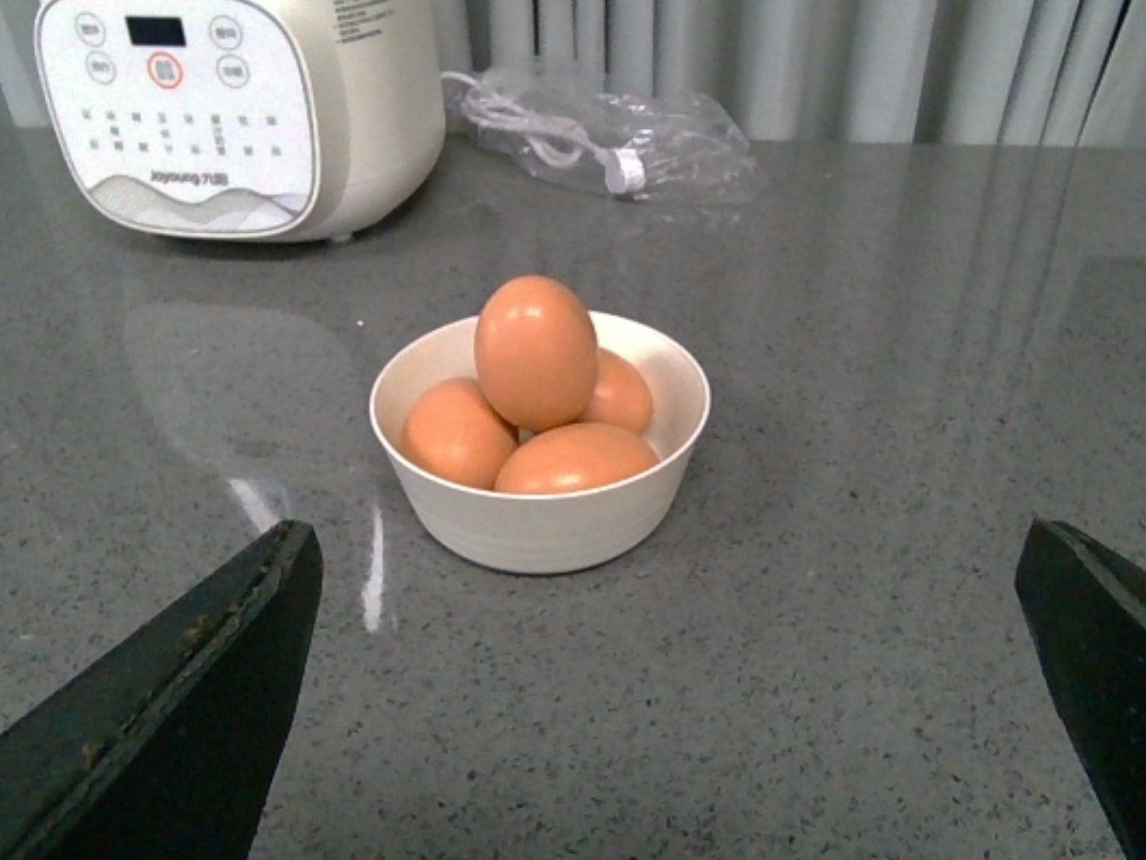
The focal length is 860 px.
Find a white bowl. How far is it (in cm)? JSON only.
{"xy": [569, 530], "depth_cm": 26.7}
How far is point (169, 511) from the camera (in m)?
0.316
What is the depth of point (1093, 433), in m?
0.358
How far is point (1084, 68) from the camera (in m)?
0.671
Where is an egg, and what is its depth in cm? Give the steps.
Pixel: (535, 331)
Endpoints: (536, 275), (536, 431)
Apparent size = 431 - 275 = 156 px
True size ~ 5.2 cm
Depth = focal length * true size / apparent size = 860 * 5.2 / 156 = 28.7 cm
